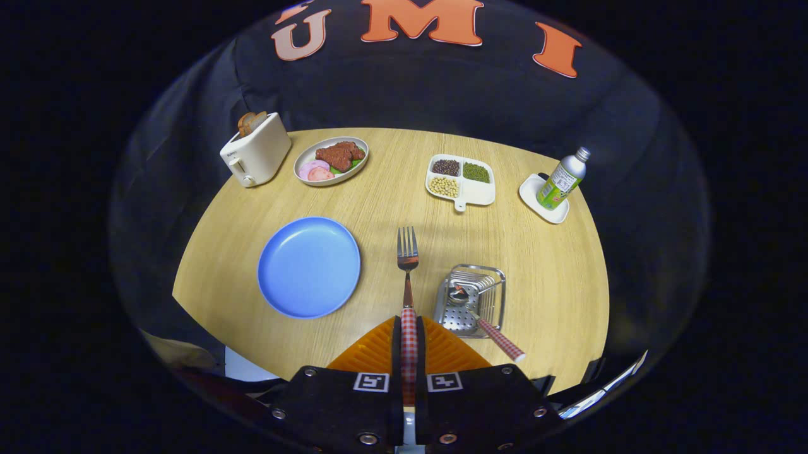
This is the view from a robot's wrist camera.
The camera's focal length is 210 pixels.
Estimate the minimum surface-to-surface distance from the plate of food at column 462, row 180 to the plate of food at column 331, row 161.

around 15 cm

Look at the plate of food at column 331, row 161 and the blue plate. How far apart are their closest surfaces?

around 10 cm

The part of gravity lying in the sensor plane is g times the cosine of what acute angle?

around 61°

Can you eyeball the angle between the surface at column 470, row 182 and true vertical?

around 87°

